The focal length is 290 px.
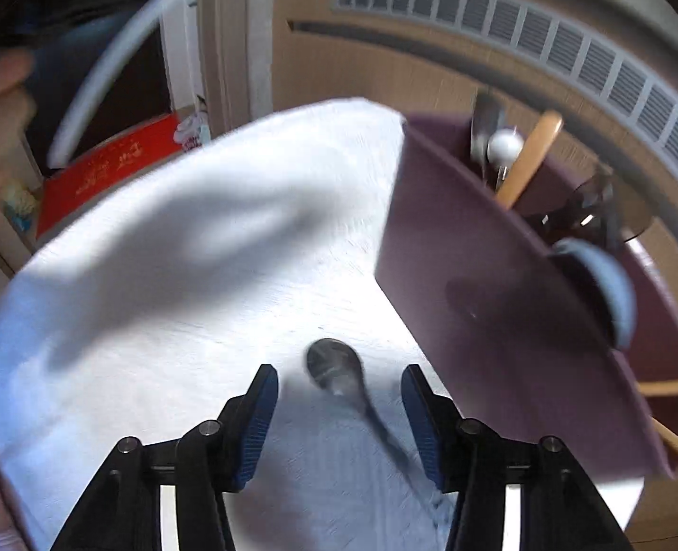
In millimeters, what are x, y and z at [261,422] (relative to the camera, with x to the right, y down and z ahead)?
(-27, 52, 91)

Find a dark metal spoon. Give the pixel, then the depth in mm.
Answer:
(337, 369), 160 mm

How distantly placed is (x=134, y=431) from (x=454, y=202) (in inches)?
8.08

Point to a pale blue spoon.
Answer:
(612,296)

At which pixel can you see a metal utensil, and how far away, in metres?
[486, 125], 0.121 metres

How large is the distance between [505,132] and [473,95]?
231 millimetres

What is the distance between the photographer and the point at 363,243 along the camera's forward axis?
21.7cm

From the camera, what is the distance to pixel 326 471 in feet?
0.414

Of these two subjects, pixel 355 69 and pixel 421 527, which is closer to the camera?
pixel 421 527

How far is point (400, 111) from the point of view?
0.379 m

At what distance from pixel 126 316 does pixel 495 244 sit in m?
0.222

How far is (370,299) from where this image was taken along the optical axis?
18.9cm

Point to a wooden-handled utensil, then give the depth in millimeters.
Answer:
(529,160), 110 millimeters

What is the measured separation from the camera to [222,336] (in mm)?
166

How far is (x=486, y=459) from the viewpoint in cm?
5.8

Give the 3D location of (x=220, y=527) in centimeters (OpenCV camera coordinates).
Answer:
(-2.5, 5.2, 4.0)

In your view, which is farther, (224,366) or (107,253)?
(107,253)

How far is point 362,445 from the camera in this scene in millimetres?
136

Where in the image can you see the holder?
[508,296]

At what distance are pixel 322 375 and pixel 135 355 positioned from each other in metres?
0.124

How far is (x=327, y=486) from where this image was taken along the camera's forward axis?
121 millimetres

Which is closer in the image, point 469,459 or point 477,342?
point 469,459
